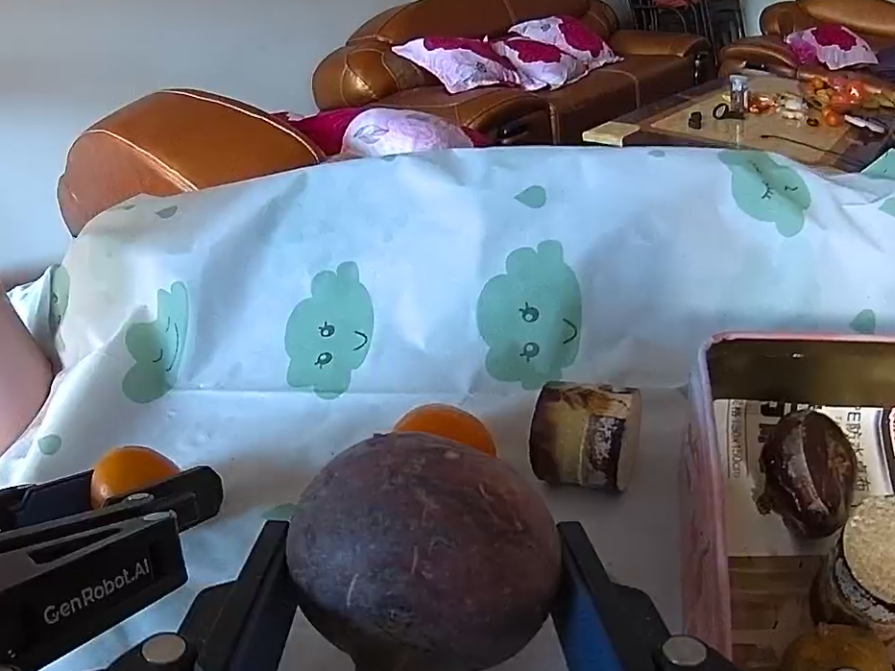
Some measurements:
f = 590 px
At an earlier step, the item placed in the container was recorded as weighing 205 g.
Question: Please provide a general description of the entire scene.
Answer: A gripper holds a round, dark item above a pale cloth printed with green smiling cartoon shapes, with orange items and a short cylindrical piece nearby. An open container holding several brown items stands on the right, and another gripper is visible on the left. Brown leather sofas with floral cushions and a low table covered with assorted items are in the background.

Question: Jaw opening for the item @ <586, 438>?
Answer: Roughly 1.3 inches.

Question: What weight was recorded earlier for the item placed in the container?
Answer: The recorded weight was 205 g.

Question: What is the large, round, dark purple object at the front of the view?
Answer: It appears to be a round fruit or vegetable with dark purple skin.

Question: The item @ <586, 438> is how far from the camera?
Answer: I'd say 6.8 inches.

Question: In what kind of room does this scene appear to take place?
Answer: A living room.

